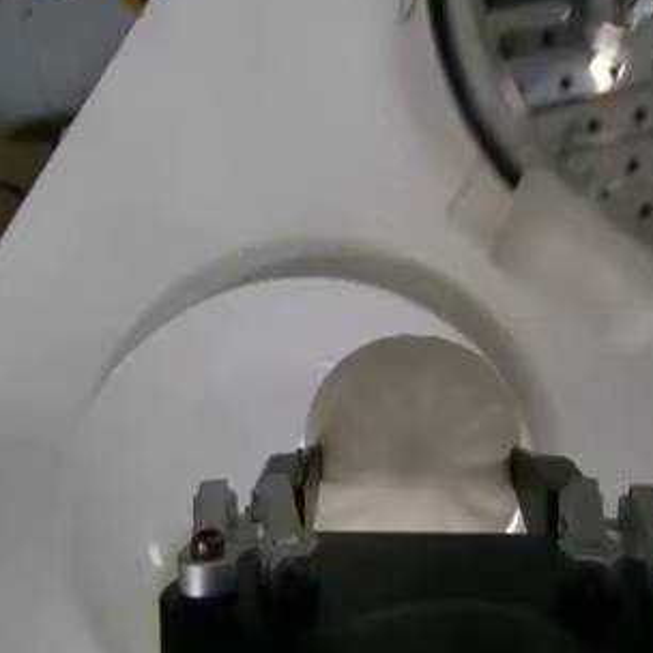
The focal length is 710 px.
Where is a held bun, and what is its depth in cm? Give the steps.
Location: (413, 437)
Endpoints: (306, 433), (520, 433)
Span in the image = 520 - 306 = 214 px
Physical span ~ 7.1 cm
Depth = focal length * physical span / span in the image = 710 * 7.1 / 214 = 23.6 cm
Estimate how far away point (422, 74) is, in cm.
47.3
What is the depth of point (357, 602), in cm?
14.1
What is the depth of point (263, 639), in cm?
12.7
